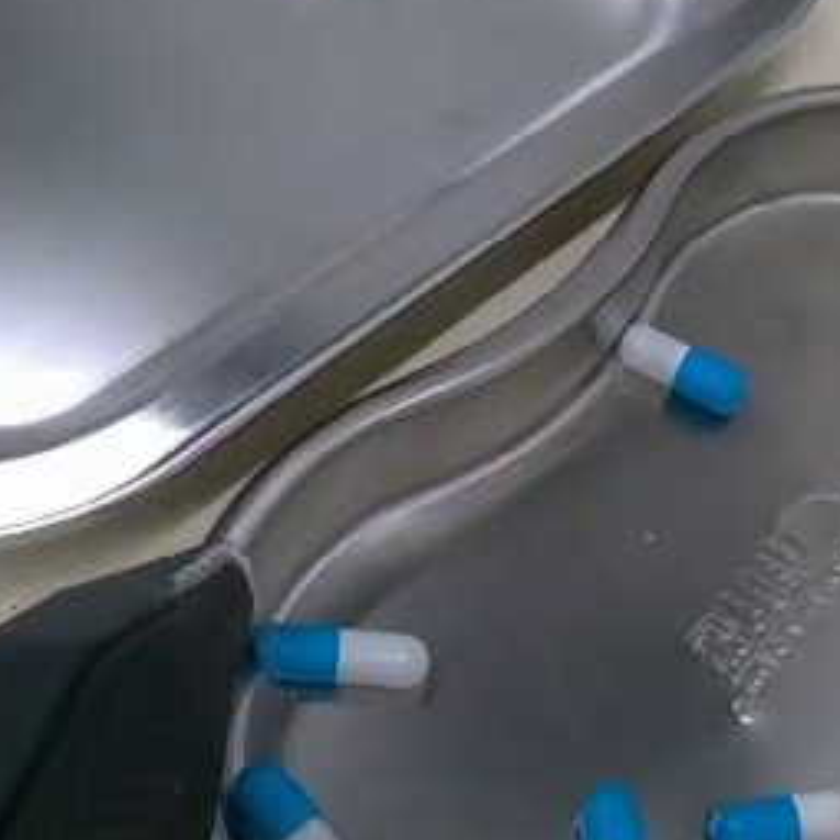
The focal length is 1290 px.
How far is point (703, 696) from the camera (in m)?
0.182
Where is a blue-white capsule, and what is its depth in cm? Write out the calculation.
Pixel: (696, 373)
Edges: (622, 340), (743, 400)
Span in the image = √((743 − 622)² + (400 − 340)²) = 135 px
Actual span ≈ 2.1 cm
Depth = focal length × actual span / span in the image = 1290 × 2.1 / 135 = 20.1 cm
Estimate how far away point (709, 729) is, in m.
0.180
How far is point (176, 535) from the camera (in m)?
0.181
